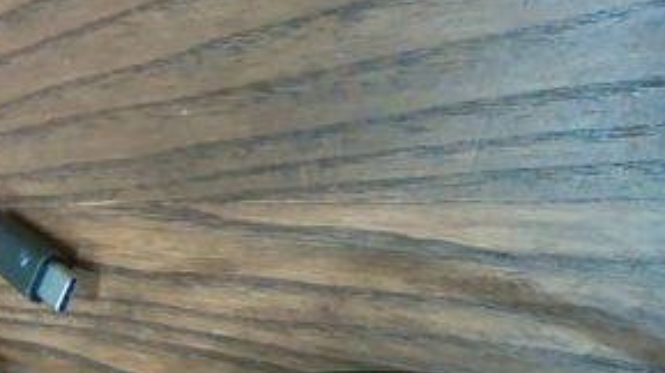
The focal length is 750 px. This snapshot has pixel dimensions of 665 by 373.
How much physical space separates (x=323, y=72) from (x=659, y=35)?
4.7cm

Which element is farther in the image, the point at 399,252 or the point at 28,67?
the point at 28,67

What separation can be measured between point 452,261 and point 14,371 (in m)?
0.116

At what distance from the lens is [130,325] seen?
0.146 m

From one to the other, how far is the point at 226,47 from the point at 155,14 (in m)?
0.017

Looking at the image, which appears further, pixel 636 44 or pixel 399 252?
pixel 399 252

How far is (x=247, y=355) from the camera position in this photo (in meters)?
0.131

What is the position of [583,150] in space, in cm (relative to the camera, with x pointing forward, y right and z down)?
(9.6, 3.2, -0.4)

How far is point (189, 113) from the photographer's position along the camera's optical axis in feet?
0.427

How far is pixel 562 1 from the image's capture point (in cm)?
9.5

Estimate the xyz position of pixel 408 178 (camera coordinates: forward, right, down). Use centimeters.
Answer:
(10.9, 1.1, -0.1)

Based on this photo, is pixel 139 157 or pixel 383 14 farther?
pixel 139 157

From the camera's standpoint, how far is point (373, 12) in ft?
0.357

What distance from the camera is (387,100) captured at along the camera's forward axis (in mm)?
109

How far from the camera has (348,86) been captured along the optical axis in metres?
0.112

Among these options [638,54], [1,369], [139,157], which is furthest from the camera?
[1,369]

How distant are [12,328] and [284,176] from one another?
87 millimetres

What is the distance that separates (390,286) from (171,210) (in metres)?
0.045

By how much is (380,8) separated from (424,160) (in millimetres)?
22

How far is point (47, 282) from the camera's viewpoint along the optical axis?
15.1 cm

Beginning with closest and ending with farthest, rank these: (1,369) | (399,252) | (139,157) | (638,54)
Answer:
(638,54) < (399,252) < (139,157) < (1,369)

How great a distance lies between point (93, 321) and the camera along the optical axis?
0.152m

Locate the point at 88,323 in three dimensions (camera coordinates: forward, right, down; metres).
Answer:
(0.153, -0.051, 0.029)
